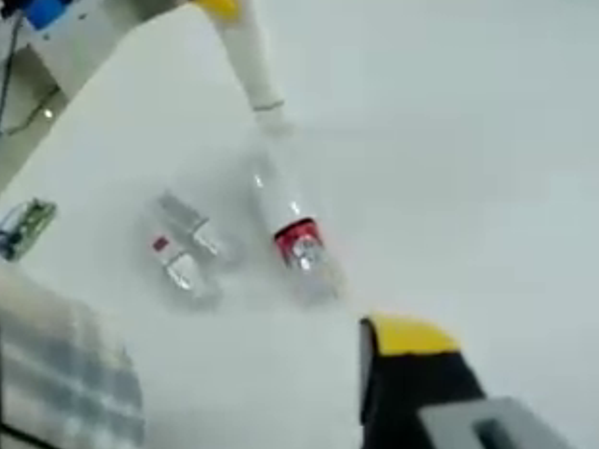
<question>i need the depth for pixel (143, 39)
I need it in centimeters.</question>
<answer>Roughly 95.4 cm from the viewpoint.</answer>
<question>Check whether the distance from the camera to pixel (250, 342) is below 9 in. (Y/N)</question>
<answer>N</answer>
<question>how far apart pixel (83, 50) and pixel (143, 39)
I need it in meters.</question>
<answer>1.976 m</answer>
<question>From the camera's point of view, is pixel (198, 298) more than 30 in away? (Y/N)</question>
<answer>N</answer>
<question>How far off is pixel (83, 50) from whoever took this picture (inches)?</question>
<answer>That's 94.6 in.</answer>
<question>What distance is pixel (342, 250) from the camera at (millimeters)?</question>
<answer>I'd estimate 328 mm.</answer>
